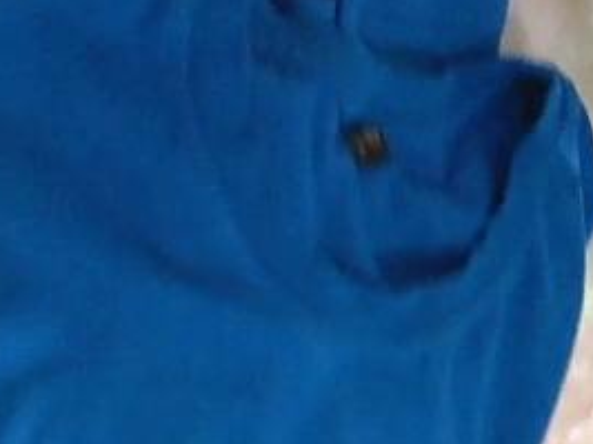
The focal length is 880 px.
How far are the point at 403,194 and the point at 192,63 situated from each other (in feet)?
0.326

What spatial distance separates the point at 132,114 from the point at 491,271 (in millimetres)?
148

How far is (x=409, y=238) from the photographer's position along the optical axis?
0.927 feet

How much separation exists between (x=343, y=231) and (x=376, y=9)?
0.077m

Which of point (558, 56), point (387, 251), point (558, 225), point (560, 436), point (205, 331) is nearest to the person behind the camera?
point (205, 331)

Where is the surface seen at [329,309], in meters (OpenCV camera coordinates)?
(0.009, 0.024, 0.248)

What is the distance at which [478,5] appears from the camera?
12.25 inches

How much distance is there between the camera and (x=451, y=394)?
0.970ft

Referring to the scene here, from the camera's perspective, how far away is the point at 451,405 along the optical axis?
29.7cm

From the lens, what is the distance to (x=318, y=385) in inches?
9.74

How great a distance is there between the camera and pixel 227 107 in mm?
215

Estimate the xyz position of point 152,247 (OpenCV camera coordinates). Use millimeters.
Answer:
(-35, 6, 209)

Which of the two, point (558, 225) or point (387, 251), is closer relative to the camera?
point (387, 251)

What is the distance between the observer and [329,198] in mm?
250

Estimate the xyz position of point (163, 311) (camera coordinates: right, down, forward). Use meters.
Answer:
(-0.033, 0.022, 0.214)

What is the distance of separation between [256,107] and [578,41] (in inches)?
9.09

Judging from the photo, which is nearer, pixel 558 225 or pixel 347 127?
pixel 347 127

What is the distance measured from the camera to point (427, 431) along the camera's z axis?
0.284 m

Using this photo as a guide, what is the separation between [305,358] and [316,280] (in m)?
0.021

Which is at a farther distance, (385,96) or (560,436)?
(560,436)

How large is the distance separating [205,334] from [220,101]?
0.192 feet

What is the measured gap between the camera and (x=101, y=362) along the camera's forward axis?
209mm

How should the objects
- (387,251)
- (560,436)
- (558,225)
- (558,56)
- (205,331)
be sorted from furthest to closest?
(560,436), (558,56), (558,225), (387,251), (205,331)
